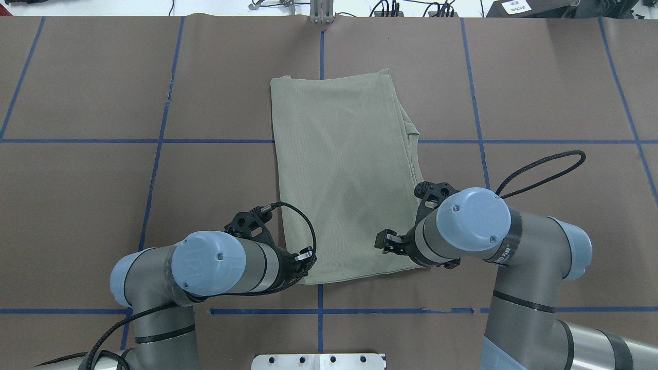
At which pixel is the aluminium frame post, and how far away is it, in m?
(321, 11), 0.991 m
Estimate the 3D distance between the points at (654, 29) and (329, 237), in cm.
111.7
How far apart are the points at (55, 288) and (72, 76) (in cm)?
55.5
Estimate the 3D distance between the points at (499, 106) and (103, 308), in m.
1.045
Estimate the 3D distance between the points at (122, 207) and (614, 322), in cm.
110.9
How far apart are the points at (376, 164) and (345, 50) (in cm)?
35.7
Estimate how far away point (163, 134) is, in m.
0.898
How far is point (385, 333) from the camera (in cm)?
74.1
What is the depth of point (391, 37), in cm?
102.2
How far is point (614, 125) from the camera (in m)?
0.931
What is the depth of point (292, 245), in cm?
75.2
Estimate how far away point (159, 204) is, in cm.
83.2
